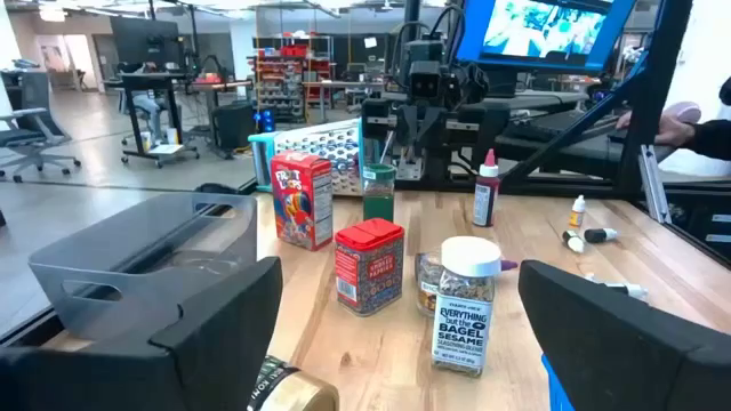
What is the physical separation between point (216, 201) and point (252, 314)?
438mm

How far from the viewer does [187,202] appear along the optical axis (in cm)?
50.5

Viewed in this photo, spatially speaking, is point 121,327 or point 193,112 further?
point 193,112

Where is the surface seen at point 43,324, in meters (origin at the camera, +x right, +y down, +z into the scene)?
(-0.331, 0.118, 0.373)

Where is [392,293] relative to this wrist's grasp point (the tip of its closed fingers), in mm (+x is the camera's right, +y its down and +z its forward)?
(17, 77, 312)

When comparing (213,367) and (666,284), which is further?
(666,284)

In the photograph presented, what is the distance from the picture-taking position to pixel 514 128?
39.49 inches

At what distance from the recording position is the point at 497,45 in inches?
40.42

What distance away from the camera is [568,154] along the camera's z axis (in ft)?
2.745

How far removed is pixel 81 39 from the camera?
12.369 ft

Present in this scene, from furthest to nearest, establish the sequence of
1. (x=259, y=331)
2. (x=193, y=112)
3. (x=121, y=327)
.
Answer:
1. (x=193, y=112)
2. (x=121, y=327)
3. (x=259, y=331)

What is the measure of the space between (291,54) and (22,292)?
3.132 m

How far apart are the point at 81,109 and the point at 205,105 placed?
52.45 inches

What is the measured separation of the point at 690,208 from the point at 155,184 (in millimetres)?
2922

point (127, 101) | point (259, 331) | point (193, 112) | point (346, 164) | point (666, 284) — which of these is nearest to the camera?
point (259, 331)

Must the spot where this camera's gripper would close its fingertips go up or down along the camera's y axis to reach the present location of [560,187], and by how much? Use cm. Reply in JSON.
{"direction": "up", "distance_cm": 6.3}

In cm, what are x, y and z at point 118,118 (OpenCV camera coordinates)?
(-275.1, -100.1, 402.2)

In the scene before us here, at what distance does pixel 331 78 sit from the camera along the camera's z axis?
157.86 inches

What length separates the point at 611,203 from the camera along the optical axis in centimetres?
70.0

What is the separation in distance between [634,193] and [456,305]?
0.633m

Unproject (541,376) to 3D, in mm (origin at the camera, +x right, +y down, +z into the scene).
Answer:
(158, 153, 335)

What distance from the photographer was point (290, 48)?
3875mm

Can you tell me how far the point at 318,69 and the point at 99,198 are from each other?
8.049 ft

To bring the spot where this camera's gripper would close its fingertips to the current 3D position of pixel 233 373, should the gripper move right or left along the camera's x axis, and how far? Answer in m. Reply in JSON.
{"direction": "left", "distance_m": 0.039}

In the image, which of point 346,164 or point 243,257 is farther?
point 346,164

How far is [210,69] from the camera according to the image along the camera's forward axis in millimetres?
3877

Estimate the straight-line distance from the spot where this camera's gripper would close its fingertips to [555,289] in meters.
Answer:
0.041
